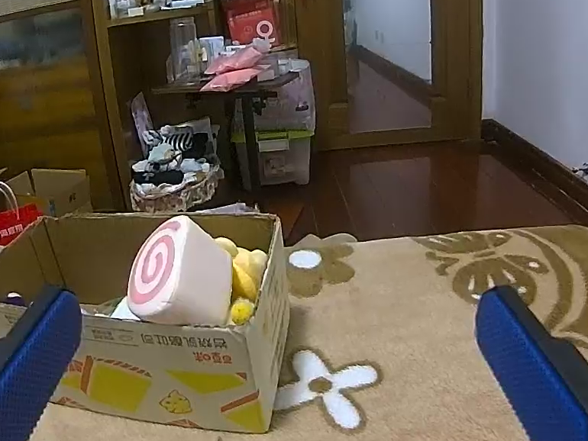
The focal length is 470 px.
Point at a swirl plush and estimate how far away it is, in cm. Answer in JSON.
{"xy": [181, 272], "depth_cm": 27.8}
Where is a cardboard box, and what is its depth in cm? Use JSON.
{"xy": [172, 375], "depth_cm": 28.8}
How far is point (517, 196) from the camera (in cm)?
161.4
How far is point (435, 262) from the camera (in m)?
0.48
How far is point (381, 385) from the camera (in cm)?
33.2
